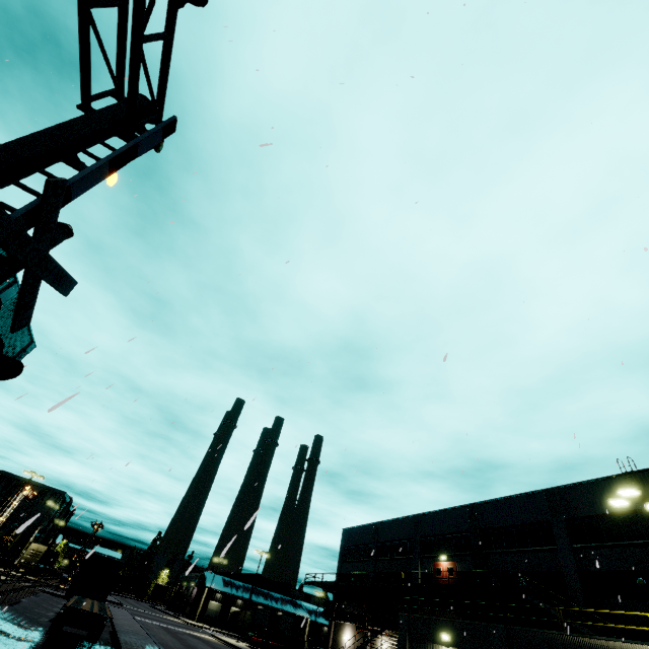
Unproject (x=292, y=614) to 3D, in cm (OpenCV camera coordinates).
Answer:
(-735, 6658, 7462)

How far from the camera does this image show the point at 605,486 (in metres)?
23.6

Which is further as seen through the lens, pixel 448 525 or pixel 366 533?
pixel 366 533

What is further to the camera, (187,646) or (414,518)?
(414,518)

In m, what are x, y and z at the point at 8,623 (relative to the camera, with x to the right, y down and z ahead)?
(-16.02, 15.14, 16.45)

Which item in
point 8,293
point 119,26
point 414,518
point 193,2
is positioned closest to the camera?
point 193,2

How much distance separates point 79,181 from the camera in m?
3.76

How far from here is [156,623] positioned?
40531 millimetres

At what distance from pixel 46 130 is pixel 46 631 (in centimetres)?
2687

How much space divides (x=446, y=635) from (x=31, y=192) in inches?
1135

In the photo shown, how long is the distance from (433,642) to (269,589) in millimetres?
70589

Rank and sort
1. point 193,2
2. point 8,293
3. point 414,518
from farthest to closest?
point 414,518 > point 8,293 > point 193,2

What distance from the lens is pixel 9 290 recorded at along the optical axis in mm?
21328

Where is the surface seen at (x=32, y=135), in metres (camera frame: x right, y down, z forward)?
(-4.16, -2.70, 4.63)

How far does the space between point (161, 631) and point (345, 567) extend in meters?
22.7

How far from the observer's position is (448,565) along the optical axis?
31.3 meters

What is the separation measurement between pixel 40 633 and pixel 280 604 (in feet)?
230

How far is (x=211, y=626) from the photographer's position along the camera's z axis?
66.9 metres

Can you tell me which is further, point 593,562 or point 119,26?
point 593,562

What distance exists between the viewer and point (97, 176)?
403cm

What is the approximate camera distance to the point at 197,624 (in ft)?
190

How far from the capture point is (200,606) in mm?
63219

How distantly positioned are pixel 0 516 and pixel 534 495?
2268 inches
